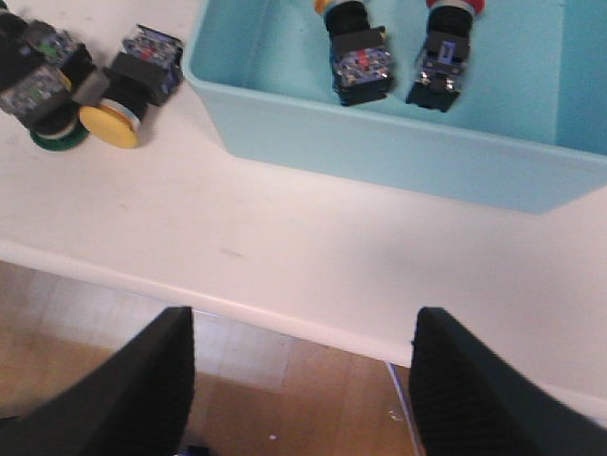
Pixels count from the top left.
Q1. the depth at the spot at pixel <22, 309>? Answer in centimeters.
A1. About 102.3 cm.

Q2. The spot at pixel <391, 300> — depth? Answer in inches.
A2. About 12.9 in.

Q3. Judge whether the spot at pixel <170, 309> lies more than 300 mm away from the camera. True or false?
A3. False.

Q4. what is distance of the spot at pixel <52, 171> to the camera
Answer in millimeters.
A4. About 345 mm.

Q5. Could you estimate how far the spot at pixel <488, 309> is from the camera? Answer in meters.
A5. About 0.330 m.

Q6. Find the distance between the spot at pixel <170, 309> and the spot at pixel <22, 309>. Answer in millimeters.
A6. About 1056 mm.

